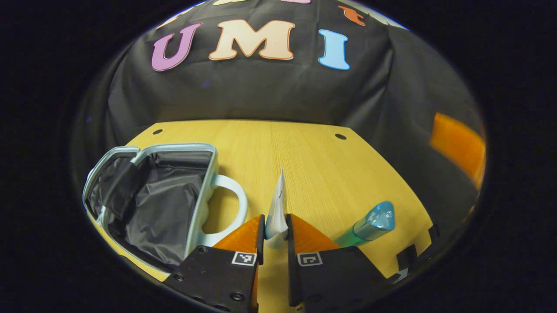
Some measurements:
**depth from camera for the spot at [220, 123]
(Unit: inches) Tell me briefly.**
22 inches.

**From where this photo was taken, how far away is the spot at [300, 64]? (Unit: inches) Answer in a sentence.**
The depth is 18 inches.

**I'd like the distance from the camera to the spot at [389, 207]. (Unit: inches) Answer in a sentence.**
I'd estimate 4 inches.

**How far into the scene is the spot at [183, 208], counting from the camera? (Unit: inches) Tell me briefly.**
Close to 8 inches.

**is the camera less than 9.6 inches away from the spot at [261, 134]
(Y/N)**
N

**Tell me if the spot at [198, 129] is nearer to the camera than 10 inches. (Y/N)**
N

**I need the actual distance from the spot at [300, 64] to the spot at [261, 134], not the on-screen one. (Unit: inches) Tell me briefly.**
approx 15 inches

